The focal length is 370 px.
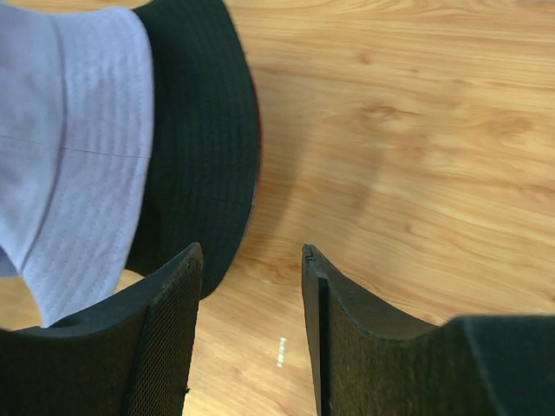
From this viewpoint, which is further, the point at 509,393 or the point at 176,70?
the point at 176,70

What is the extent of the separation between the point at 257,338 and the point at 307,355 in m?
0.051

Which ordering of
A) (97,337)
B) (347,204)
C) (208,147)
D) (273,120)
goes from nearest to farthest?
(97,337) → (208,147) → (347,204) → (273,120)

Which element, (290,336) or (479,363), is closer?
(479,363)

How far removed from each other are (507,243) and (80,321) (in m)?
0.340

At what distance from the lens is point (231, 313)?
377mm

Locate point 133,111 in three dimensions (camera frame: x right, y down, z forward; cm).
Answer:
(-8.1, -5.5, 20.8)

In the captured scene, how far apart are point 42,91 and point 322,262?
0.571ft

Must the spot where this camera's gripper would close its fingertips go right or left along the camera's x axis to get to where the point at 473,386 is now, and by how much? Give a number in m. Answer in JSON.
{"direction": "right", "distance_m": 0.028}

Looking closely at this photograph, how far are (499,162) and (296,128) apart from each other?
200 mm

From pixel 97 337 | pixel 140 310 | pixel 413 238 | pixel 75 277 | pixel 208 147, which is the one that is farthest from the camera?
pixel 413 238

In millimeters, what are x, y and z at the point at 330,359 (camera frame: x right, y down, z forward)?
(12, 35, 87)

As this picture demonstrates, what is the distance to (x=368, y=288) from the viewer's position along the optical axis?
344 millimetres

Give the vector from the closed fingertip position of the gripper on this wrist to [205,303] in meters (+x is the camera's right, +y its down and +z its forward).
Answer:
(-0.066, 0.081, 0.239)

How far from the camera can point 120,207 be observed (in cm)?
20.2

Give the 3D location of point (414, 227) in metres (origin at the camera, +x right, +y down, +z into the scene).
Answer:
(0.126, 0.018, 0.347)

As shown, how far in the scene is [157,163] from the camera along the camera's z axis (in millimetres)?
230

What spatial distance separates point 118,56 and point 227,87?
0.067 metres

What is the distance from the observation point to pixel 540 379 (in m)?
0.032

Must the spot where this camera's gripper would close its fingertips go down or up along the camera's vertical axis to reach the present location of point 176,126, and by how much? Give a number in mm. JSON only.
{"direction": "up", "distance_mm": 71}

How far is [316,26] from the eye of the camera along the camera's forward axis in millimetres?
445

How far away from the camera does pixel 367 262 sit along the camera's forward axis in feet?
1.152

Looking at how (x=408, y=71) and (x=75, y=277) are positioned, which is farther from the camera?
(x=408, y=71)

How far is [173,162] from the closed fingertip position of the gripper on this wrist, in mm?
112

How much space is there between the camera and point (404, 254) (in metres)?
0.343

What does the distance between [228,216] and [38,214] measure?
10.9 centimetres

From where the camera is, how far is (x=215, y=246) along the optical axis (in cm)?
24.9
